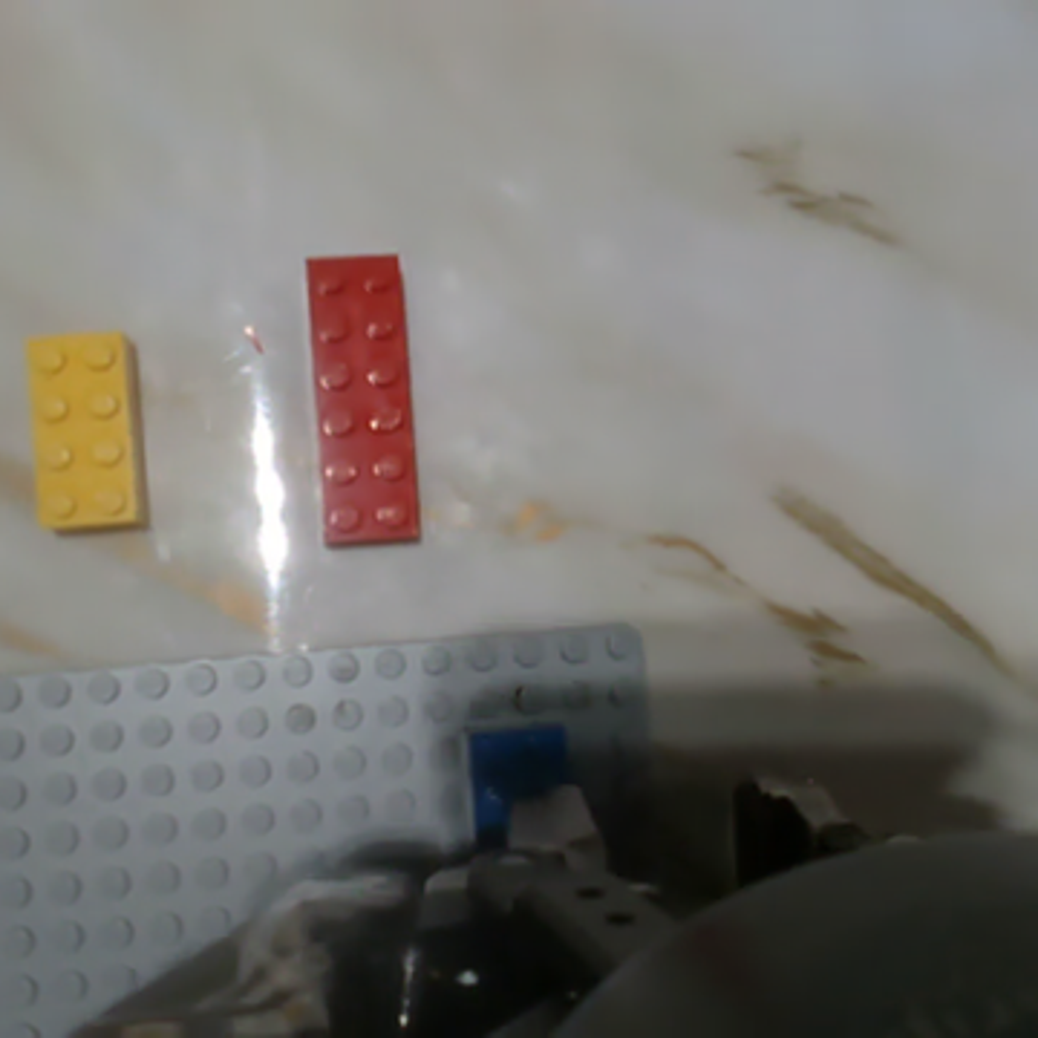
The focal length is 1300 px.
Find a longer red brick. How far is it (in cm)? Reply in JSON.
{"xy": [361, 402], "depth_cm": 22.2}
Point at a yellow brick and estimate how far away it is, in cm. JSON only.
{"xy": [85, 433], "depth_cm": 21.7}
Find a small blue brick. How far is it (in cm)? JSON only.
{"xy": [514, 765], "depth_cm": 20.5}
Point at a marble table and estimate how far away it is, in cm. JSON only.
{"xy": [800, 344], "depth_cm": 23.2}
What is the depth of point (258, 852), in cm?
22.0
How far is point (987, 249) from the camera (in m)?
0.235
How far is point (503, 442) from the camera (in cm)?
22.9
